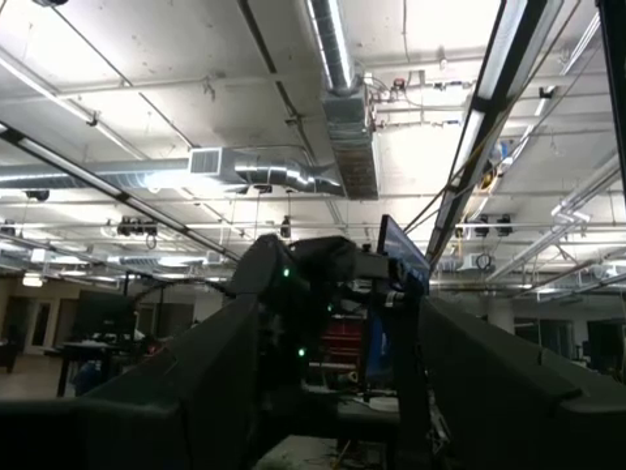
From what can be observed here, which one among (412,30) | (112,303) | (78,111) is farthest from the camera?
(112,303)

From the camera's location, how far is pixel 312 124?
322.0cm

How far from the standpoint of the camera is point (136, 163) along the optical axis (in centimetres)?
357.2

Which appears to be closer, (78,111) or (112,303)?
(78,111)

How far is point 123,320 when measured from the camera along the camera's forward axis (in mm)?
4461

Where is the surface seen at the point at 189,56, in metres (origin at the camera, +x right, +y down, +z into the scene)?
(-0.773, -1.114, 2.622)

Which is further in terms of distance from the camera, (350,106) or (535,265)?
(535,265)

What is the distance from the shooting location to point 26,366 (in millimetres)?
4382

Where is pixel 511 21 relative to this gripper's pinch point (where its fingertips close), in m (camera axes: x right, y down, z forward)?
(0.698, -0.778, 1.403)

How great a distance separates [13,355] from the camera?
14.278 ft

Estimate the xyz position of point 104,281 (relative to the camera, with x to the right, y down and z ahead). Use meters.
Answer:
(-2.423, 0.538, 4.825)

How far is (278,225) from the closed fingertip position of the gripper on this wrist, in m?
4.907

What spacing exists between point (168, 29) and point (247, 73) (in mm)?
535

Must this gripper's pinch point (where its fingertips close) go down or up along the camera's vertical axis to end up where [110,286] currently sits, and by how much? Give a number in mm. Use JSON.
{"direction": "down", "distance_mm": 579}

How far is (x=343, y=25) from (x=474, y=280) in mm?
3560

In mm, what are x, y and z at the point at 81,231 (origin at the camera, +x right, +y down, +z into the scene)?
(-2724, -39, 4868)

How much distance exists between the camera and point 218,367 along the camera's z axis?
70 millimetres

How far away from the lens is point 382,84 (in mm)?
2571

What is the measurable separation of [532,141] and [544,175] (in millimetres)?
565

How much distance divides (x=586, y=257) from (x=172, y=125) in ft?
14.482

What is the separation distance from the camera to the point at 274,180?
3.441 metres

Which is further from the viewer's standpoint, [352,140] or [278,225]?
[278,225]

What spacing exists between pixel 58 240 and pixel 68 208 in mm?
429

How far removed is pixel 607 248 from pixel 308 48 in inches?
157.79

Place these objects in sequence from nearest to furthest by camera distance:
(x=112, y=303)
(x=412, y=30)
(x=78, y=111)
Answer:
1. (x=412, y=30)
2. (x=78, y=111)
3. (x=112, y=303)

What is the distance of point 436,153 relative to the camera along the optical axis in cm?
334.6

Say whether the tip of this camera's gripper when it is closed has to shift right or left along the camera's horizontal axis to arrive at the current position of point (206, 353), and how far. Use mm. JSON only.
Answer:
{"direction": "left", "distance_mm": 26}
